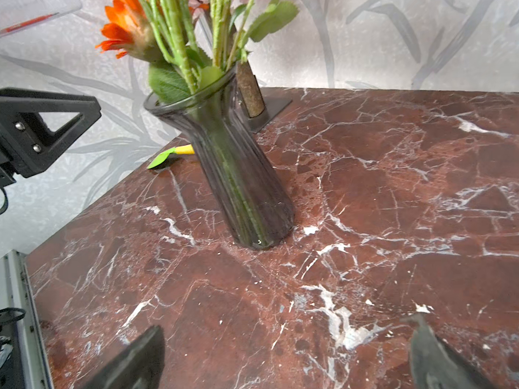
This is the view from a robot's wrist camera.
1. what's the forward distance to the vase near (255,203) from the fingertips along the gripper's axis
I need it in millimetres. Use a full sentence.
Depth-wise, along the approach, the vase near (255,203) lies in front of the fingers by 200 mm.
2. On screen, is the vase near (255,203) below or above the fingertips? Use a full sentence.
In the image, the vase near (255,203) is above the fingertips.
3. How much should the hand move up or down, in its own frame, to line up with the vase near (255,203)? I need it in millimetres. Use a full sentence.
The up/down offset of the vase near (255,203) from the tool axis, in the tool frame, is 54 mm down.
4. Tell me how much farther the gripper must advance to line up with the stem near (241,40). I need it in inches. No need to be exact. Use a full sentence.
The stem near (241,40) lies ahead of the gripper tips, along the gripper axis, by 8 in.
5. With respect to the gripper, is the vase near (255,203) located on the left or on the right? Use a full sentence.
The vase near (255,203) is positioned to the gripper's left.
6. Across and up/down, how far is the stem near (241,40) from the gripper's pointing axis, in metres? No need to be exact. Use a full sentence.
The in-plane displacement from the gripper axis to the stem near (241,40) amounts to 0.04 m to the left and 0.11 m up.
